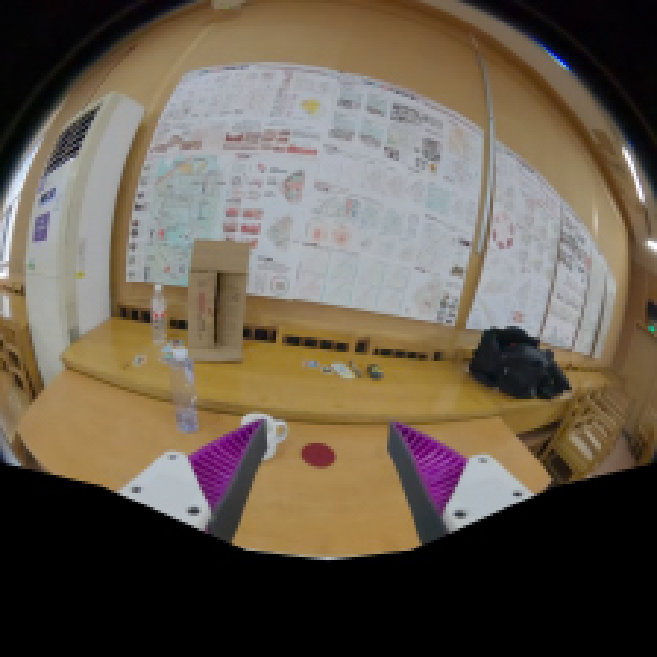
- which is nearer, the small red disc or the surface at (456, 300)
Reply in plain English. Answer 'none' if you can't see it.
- It's the small red disc.
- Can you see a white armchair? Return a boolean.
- false
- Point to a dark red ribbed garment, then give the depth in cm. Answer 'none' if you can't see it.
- none
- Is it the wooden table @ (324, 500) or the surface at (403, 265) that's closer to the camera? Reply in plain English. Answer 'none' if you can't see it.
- The wooden table @ (324, 500) sits closer.
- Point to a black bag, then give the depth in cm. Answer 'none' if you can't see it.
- (520, 362), 90.7 centimeters
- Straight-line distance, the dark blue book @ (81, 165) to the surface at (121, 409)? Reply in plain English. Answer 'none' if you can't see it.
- none
